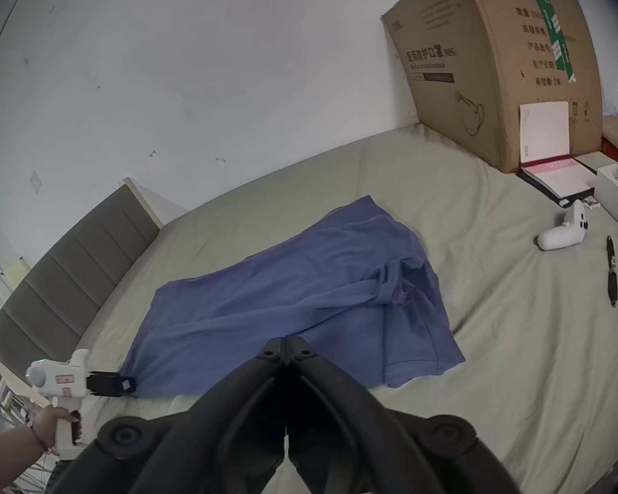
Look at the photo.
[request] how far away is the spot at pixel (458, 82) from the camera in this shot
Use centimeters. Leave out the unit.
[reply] 43.9
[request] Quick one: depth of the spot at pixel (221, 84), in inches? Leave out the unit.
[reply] 31.3
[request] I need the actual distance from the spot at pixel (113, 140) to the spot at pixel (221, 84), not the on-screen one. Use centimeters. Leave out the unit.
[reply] 73.1
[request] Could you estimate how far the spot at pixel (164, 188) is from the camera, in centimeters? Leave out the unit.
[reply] 110.3
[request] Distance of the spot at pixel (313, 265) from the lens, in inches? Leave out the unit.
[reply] 16.8
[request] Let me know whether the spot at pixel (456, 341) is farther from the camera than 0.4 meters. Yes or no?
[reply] no
